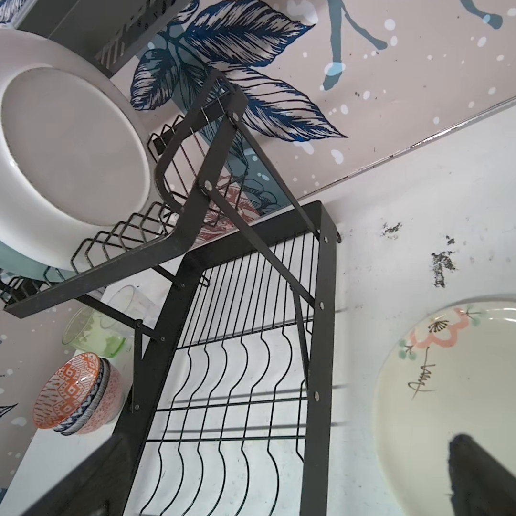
In the photo, do the fingertips sit to the right or to the left of the dish rack seen at (222,427)? Answer: right
Looking at the picture, would you say the dish rack seen at (222,427) is left or right of the white plate seen at (34,133)? Answer: right
To get the dish rack seen at (222,427) onto the white plate seen at (34,133), is the required image direction down or up? Answer: up
